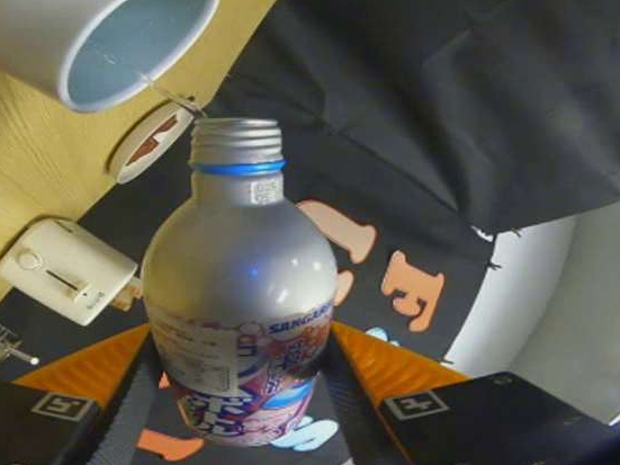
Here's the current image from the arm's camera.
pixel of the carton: no carton visible
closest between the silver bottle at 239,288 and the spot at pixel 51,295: the silver bottle at 239,288
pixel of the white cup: 71,7
